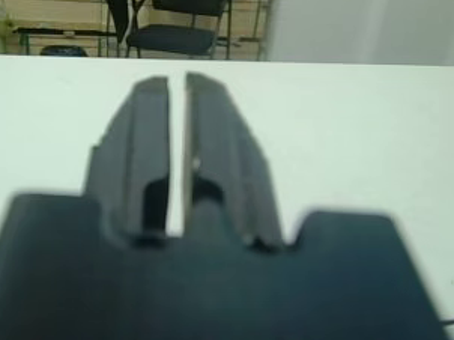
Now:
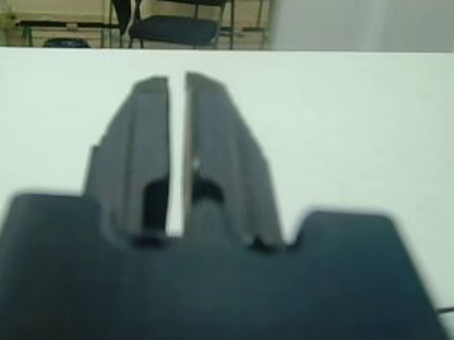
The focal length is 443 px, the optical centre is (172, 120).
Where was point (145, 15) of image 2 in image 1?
[142, 24]
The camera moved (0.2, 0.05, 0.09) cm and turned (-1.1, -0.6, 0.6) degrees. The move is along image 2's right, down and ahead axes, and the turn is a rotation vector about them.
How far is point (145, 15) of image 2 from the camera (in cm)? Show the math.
Same point in image 1: (142, 24)
Lens distortion: small
Without the rotation = (142, 24) rotated by (1.1, 0.6, -0.6) degrees = (145, 15)
Shift in x = 145 - 145 = 0 px, too small to triangulate
Depth ≈ 219.1 cm
